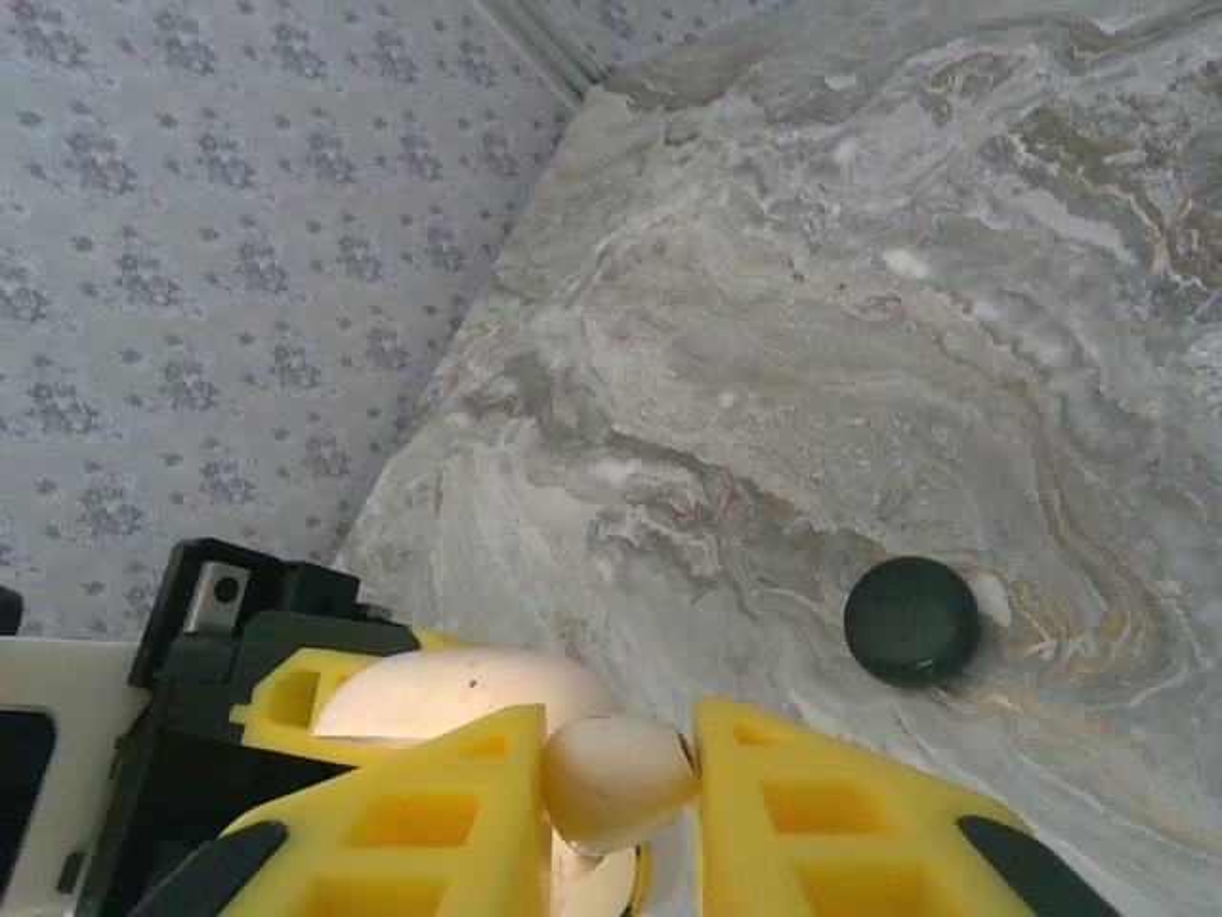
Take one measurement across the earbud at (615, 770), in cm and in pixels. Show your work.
Physical size ≈ 1.4 cm
Edges: (595, 717), (641, 839)
Apparent size = √((641 - 595)² + (839 - 717)²) = 130 px
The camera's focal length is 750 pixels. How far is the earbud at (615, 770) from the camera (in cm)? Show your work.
Depth = focal length × physical size / apparent size = 750 × 1.4 / 130 = 8.1 cm
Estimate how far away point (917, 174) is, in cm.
39.6
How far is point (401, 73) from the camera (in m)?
0.682
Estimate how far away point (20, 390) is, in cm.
53.9
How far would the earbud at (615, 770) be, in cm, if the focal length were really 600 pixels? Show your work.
Depth = focal length × physical size / apparent size = 600 × 1.4 / 130 = 6.5 cm
